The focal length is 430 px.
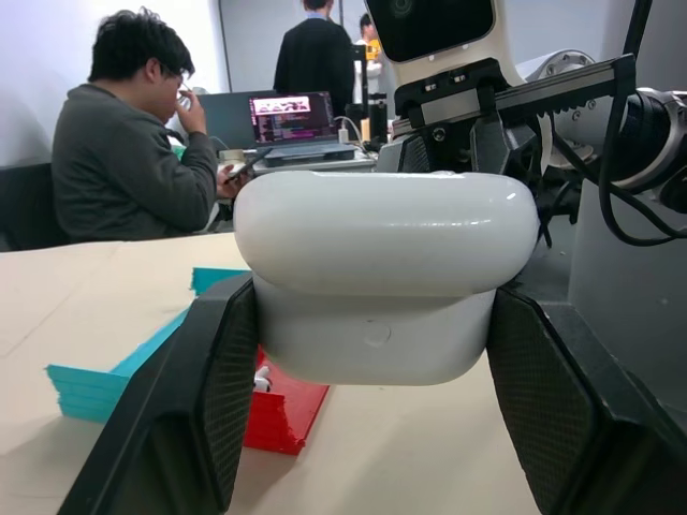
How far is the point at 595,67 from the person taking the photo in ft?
0.450

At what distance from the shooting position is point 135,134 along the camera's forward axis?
898mm

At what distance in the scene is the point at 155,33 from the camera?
93.5 cm

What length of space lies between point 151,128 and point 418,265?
3.256ft

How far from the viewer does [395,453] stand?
0.226 metres

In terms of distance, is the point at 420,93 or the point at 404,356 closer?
the point at 404,356

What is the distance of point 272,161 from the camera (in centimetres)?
129.3

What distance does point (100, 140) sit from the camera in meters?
0.890

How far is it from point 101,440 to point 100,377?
0.213m

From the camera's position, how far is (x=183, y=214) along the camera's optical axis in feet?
3.122

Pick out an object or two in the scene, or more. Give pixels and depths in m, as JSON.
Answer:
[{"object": "case", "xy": [386, 275], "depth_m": 0.074}]

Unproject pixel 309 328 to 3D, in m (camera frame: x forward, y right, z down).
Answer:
(0.088, -0.007, 0.015)

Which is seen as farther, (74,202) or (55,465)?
(74,202)

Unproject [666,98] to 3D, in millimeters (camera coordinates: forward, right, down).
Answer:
(247, 192, -95)

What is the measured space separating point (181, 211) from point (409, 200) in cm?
95.6

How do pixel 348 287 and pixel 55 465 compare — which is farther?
pixel 55 465

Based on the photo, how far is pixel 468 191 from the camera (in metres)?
0.074
